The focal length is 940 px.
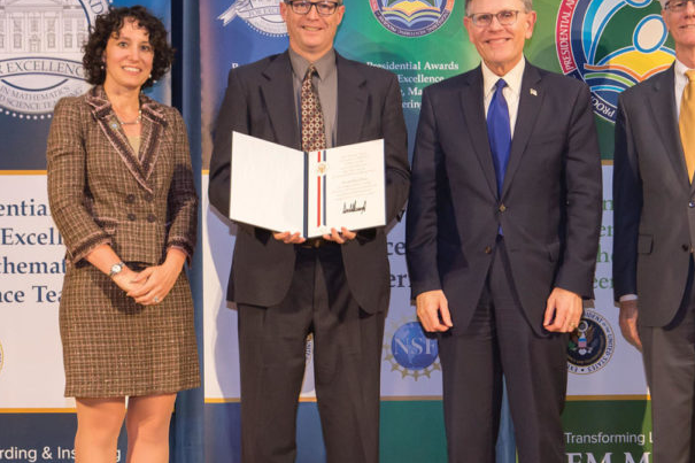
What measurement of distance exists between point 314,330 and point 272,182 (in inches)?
20.3

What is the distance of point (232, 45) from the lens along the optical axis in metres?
3.52

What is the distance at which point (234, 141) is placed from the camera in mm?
2858

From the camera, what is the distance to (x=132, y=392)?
117 inches

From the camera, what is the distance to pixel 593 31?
3534 mm

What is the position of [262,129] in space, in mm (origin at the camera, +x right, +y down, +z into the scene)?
(-278, -334, 3099)

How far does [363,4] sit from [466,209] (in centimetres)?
96

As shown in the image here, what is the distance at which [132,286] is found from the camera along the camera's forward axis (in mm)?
2917

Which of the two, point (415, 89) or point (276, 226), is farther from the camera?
point (415, 89)

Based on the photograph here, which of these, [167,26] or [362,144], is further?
[167,26]

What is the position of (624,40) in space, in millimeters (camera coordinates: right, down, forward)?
(1036, -713, 3536)

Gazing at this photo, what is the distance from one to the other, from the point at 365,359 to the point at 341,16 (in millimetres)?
1159

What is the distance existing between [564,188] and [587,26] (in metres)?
0.78

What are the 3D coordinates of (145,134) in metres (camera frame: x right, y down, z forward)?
(-0.66, -0.32, 3.10)

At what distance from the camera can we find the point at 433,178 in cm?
311

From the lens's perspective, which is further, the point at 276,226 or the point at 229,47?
the point at 229,47

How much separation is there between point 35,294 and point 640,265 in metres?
2.17

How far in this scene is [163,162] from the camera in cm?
310

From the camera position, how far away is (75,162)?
2.98 metres

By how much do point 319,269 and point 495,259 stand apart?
57cm

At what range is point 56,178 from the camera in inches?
117
